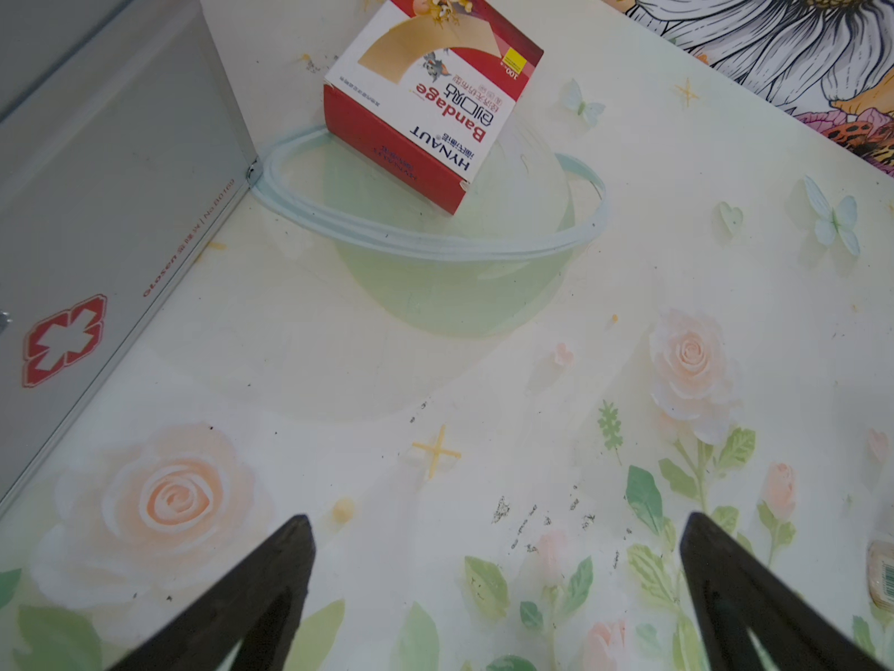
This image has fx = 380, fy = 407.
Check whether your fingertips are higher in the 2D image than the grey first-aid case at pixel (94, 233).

no

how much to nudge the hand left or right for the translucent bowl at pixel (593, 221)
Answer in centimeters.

8.1 cm to the right

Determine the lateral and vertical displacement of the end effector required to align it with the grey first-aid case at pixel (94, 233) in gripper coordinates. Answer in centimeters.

15.9 cm to the left, 5.2 cm up

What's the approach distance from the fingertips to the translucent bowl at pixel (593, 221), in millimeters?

around 276 mm

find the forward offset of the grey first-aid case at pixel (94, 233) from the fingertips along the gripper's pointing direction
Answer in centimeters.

around 8.3 cm

